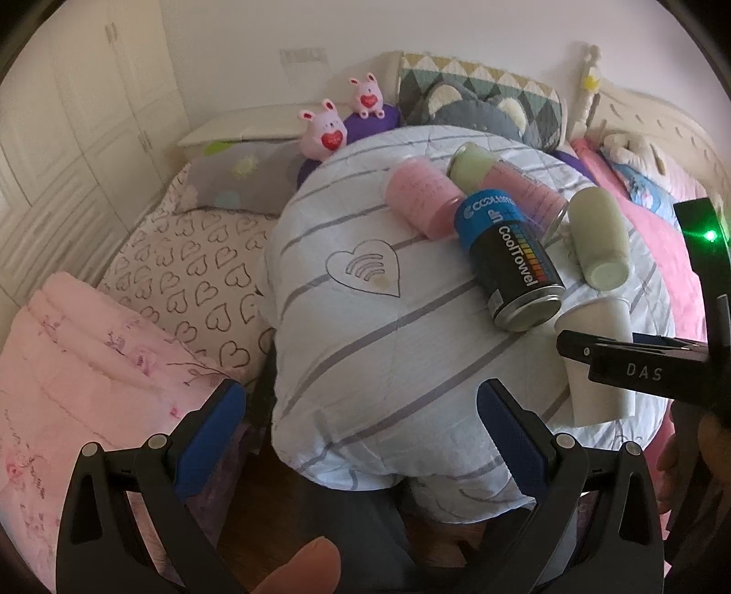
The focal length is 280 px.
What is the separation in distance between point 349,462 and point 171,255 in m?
0.99

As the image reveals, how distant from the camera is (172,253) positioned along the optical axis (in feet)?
2.87

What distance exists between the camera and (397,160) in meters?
0.35

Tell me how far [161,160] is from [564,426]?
2.08 meters

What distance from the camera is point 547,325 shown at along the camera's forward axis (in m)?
0.21

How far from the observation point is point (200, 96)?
120.2cm

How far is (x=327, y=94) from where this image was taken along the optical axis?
113.8cm

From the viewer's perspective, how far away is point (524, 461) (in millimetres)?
66

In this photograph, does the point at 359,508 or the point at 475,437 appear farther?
the point at 359,508

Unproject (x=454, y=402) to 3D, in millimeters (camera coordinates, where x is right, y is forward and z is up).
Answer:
(66, 178, -71)

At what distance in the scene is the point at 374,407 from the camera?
18.6 cm

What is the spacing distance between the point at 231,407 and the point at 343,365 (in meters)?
0.11

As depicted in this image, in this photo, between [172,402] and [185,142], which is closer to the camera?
[172,402]

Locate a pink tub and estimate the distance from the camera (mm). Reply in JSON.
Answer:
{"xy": [422, 201], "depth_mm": 235}

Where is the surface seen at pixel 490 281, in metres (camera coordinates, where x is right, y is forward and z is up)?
(0.098, 0.194, 0.014)

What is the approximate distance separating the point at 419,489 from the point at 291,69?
1.65 m

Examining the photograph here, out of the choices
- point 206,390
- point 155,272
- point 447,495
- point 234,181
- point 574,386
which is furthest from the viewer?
point 234,181

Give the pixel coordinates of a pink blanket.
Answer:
(82, 388)

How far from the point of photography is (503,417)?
0.09 m
